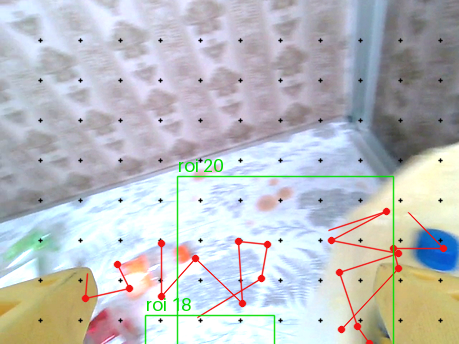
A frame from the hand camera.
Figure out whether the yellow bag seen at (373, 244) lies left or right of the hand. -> Right.
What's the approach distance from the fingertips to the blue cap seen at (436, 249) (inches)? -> 3.6 inches.
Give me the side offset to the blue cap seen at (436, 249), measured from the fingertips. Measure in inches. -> 6.0 inches to the right.
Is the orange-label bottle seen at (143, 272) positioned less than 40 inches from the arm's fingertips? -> Yes.
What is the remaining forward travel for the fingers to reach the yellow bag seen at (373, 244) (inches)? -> 2.4 inches.
